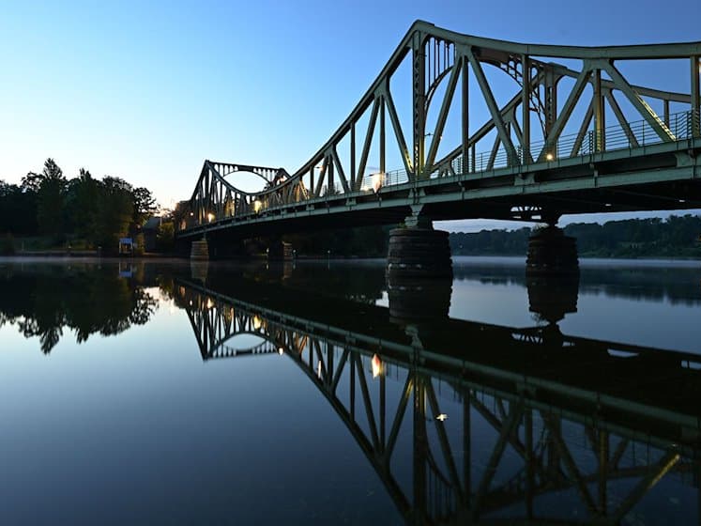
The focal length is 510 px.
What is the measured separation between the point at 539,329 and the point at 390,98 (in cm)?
3235

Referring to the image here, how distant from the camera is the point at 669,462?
18.4ft

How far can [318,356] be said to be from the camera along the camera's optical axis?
11.9 m

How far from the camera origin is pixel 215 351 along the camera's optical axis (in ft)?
41.9

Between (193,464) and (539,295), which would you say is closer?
(193,464)

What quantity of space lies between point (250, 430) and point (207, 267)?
70998mm

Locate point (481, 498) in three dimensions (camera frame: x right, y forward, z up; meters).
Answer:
(1.23, 4.77, -2.20)

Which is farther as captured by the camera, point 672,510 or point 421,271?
point 421,271

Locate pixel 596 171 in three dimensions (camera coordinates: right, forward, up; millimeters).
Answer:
(11316, 23458, 4217)

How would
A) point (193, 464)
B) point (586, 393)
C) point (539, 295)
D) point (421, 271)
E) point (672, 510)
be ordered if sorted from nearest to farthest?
1. point (672, 510)
2. point (193, 464)
3. point (586, 393)
4. point (539, 295)
5. point (421, 271)

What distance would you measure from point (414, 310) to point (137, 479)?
16.0 meters

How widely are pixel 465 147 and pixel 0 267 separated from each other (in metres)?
54.6

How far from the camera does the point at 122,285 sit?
114 ft

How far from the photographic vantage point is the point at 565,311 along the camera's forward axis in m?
20.7

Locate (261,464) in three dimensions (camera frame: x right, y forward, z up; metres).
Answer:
(-0.98, 5.57, -2.20)

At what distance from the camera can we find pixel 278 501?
15.3 feet

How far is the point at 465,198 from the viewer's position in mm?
30922

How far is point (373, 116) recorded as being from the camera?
4638 cm

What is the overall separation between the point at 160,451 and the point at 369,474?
2536 millimetres

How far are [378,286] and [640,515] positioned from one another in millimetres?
30414

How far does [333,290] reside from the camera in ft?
103

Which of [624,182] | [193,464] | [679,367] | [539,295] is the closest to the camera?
[193,464]
